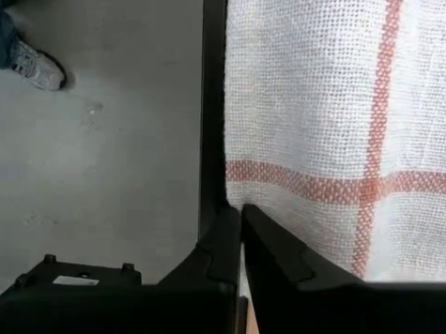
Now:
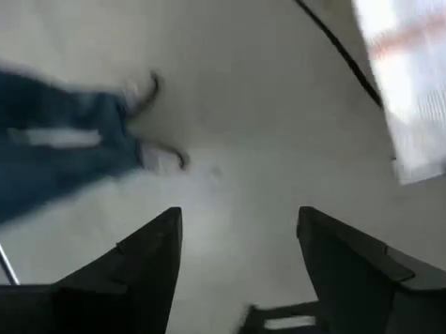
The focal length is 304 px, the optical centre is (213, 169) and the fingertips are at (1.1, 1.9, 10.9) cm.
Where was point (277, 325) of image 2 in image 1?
[64, 280]
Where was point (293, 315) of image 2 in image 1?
[83, 275]
